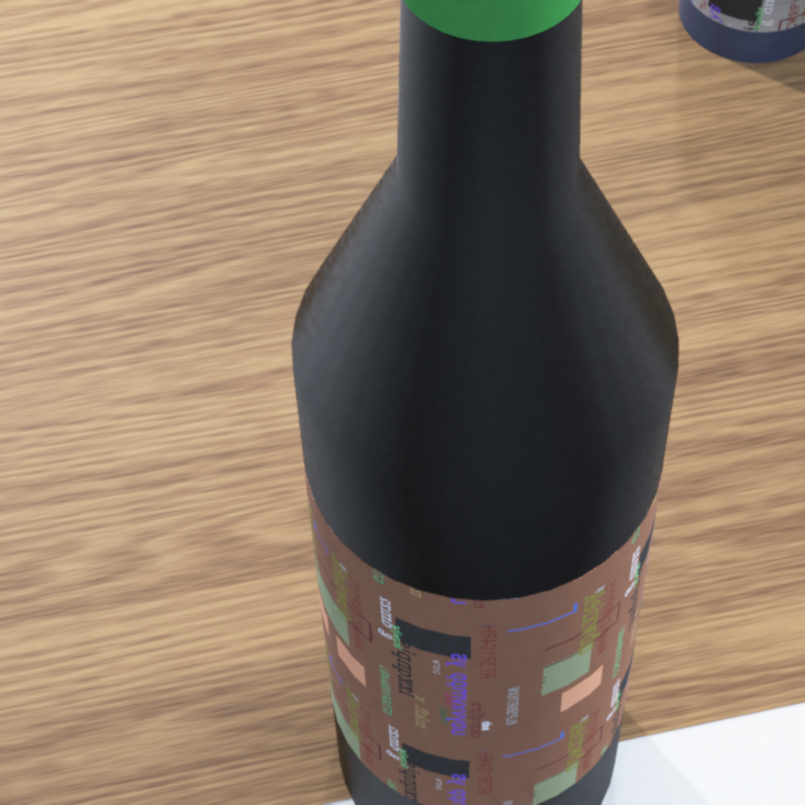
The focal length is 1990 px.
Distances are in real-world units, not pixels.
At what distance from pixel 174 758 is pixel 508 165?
0.270 metres

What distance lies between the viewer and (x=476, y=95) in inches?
12.23

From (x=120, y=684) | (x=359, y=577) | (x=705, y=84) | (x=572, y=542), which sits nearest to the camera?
(x=572, y=542)

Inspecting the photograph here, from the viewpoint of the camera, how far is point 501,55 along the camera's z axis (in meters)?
0.303

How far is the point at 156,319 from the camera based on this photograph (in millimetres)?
626

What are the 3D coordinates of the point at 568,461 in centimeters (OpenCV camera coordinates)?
(3.1, 1.1, 36.6)

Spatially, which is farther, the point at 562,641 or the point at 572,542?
the point at 562,641

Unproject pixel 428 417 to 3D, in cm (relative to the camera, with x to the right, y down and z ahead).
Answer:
(0.5, 0.3, 36.0)

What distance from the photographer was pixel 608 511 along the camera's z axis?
1.264 ft

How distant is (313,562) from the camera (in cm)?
57.6

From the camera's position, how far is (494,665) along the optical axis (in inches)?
16.61

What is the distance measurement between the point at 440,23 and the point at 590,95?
1.256ft

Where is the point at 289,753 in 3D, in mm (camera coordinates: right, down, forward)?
(-31, 96, 542)

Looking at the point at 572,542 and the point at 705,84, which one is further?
the point at 705,84

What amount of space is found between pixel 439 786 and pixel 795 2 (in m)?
0.315

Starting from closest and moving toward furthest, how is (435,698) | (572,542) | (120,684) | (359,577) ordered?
(572,542) < (359,577) < (435,698) < (120,684)

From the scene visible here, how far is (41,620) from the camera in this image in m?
0.567

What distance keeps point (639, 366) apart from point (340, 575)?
0.291ft

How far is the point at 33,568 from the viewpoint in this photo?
0.577 meters

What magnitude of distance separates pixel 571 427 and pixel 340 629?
10.5 centimetres

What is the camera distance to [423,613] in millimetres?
407

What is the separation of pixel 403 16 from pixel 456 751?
20.5 cm
